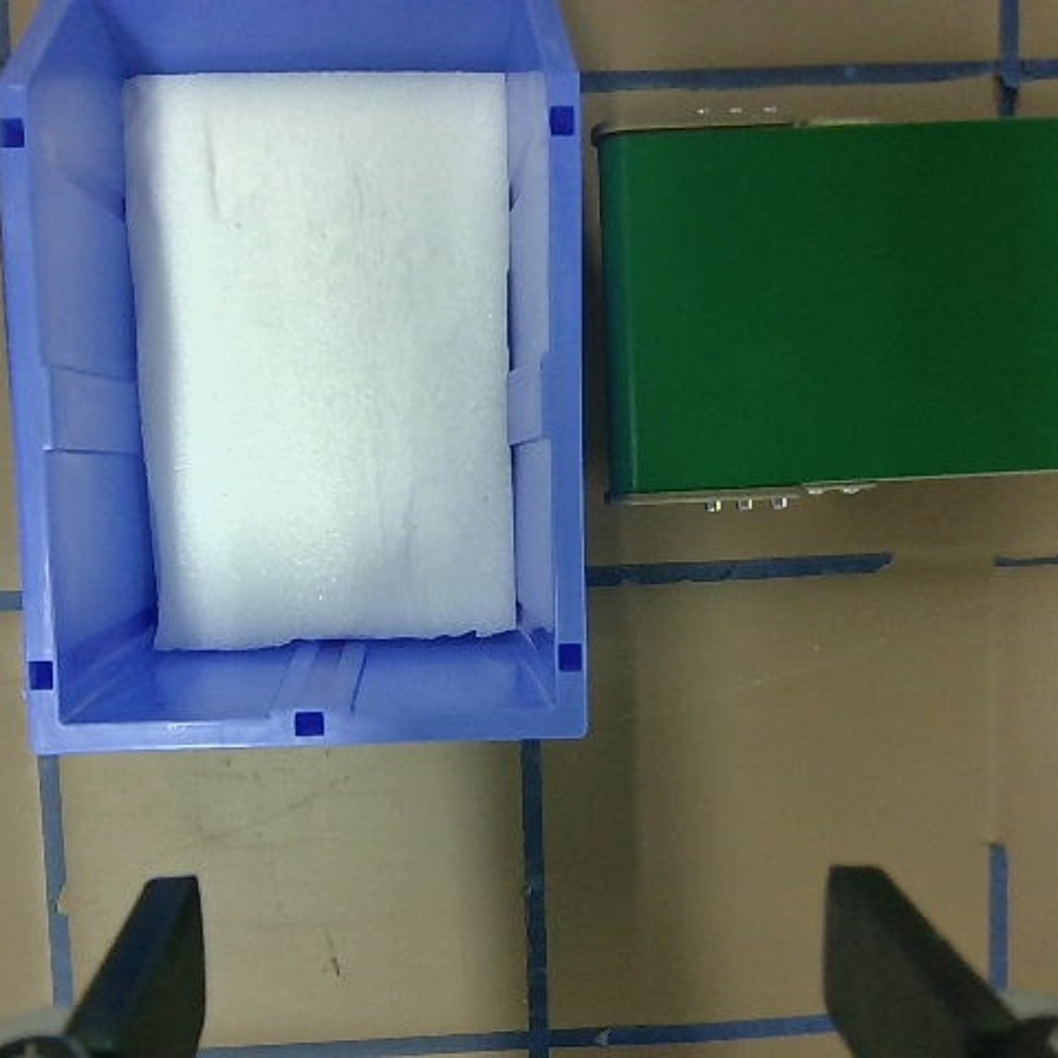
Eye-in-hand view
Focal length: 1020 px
Operator: If you covered the right half of this photo with your hand, would most of the white foam still be visible?
Robot: yes
Operator: If this photo were rotated 90 degrees clockwise, would the white foam end up nearer the top or bottom?
Robot: top
Operator: Which way should I slide the crop box to centre the blue bin seen at 104,693, right or left?
Robot: left
